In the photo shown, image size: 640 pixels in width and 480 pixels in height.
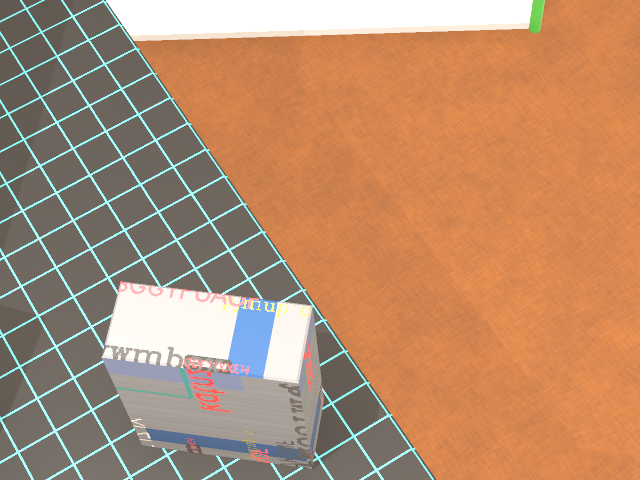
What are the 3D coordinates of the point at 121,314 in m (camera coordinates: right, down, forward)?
(-0.071, 0.027, 0.488)

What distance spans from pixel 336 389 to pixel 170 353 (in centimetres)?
10.9

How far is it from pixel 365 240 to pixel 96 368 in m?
1.03

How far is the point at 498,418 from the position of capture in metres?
1.49

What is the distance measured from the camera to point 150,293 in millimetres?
491

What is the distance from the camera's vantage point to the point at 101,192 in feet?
2.03

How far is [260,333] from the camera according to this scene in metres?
0.48

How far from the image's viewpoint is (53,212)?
0.61 meters

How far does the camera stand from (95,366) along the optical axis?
57.8cm

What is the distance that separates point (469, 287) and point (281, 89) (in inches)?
14.00

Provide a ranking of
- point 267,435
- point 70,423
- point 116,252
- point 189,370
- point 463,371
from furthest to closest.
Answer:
point 463,371 → point 116,252 → point 70,423 → point 267,435 → point 189,370

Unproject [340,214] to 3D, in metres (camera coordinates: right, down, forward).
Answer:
(0.024, -0.030, 1.617)

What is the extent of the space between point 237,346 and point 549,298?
1.11 m

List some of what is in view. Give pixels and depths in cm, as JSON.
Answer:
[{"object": "box", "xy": [217, 373], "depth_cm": 47.7}]

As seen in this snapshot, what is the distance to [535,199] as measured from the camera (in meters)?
1.61

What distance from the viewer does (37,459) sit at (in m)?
0.56

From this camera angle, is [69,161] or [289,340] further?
[69,161]

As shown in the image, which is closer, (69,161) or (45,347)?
(45,347)
